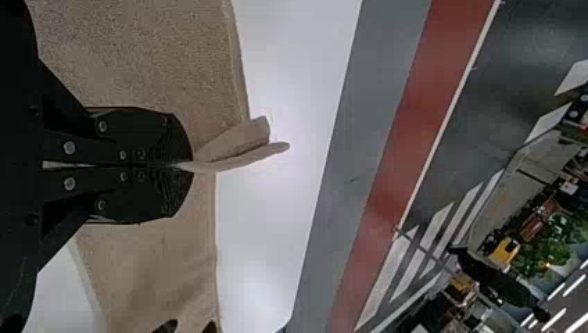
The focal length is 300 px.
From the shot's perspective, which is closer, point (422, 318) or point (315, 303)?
point (315, 303)

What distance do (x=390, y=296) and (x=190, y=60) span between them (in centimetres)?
570.8

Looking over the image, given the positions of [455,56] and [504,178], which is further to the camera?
[504,178]

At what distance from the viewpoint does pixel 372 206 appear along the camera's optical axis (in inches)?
112.69

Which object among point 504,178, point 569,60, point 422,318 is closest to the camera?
point 569,60

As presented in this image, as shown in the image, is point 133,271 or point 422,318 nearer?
point 133,271

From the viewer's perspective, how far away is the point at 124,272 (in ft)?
1.354

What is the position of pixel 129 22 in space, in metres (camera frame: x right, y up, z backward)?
(-0.151, 0.131, -0.274)

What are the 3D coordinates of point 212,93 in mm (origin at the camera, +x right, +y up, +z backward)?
(-97, 86, -358)

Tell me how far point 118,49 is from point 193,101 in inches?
3.61

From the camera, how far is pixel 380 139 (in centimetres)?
234.3

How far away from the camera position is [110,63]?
28.1 cm

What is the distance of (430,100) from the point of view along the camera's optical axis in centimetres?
252.1

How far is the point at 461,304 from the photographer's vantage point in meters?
7.641

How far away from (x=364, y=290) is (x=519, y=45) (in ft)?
11.233

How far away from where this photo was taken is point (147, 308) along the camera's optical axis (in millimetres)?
471

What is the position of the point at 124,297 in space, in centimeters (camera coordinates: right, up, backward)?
(-24.7, -19.2, -43.2)

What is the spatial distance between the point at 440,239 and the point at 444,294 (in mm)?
3702

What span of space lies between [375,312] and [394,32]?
15.641ft

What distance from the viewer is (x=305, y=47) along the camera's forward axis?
39.6cm

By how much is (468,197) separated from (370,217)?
286.4cm

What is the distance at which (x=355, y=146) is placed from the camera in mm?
2191

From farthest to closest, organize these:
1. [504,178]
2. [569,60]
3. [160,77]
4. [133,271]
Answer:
[504,178]
[569,60]
[133,271]
[160,77]
